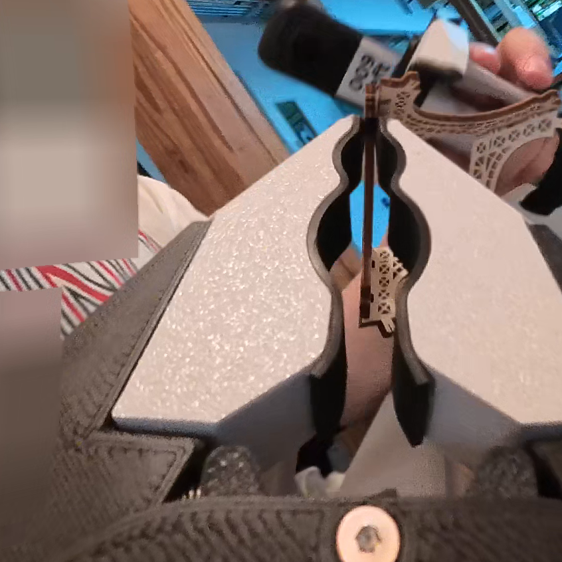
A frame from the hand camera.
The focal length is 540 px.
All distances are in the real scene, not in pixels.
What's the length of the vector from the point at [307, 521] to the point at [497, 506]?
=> 1.8 cm
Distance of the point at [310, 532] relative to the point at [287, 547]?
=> 0.2 cm
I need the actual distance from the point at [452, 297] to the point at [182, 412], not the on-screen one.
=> 4.0 cm
